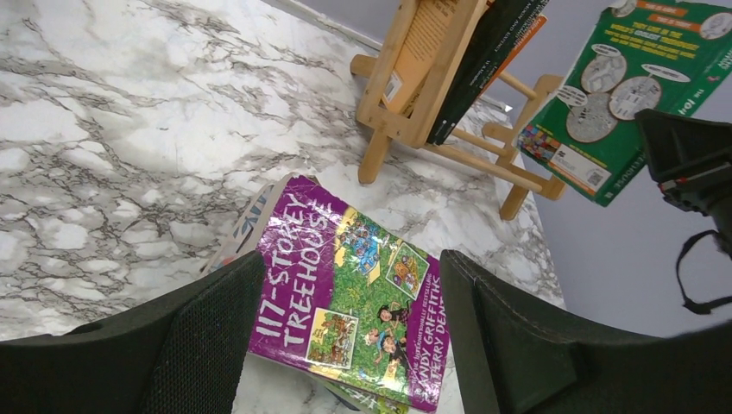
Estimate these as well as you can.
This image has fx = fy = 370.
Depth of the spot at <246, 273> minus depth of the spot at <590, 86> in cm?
-28.0 cm.

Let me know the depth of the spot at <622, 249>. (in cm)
73.3 cm.

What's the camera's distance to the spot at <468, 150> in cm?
72.3 cm.

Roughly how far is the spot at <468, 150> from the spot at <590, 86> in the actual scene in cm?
32.3 cm.

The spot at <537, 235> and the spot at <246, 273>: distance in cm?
77.7 cm.

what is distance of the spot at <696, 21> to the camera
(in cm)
34.1 cm.

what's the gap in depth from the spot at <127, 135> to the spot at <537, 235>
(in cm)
45.2 cm.

